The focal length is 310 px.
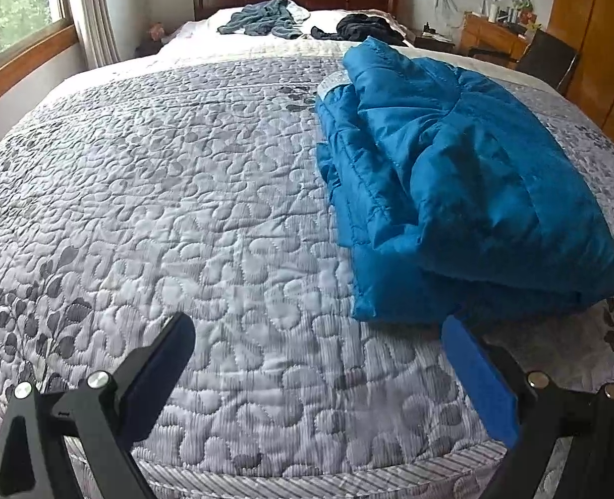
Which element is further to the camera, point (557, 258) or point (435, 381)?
point (435, 381)

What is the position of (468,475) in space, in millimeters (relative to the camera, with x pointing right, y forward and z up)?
(103, 144, -150)

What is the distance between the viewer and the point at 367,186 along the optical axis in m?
0.167

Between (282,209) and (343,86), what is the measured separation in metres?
0.124

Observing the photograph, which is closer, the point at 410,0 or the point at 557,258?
the point at 557,258

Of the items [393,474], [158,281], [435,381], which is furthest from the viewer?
[158,281]

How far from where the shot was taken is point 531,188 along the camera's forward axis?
14.6 centimetres

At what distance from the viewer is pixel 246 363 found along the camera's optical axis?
0.197 metres

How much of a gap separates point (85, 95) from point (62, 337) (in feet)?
1.962

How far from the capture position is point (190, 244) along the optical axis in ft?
0.844

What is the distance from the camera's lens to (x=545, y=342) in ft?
0.636

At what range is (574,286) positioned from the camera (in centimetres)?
15.1

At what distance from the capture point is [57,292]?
8.61 inches

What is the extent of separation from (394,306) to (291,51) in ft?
2.076

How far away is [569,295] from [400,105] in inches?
7.79

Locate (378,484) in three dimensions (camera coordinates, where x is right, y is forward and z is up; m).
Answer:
(0.041, 0.147, -0.144)

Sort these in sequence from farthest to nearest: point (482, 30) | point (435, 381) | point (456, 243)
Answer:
point (482, 30) > point (435, 381) > point (456, 243)

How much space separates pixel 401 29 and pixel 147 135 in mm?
2436

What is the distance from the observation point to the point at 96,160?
34.3cm

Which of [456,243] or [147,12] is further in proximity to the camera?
[147,12]

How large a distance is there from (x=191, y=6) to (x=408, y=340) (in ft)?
10.041

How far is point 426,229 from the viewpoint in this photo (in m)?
0.118

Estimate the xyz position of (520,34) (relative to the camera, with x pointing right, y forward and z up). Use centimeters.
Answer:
(166.4, 156.5, 167.4)
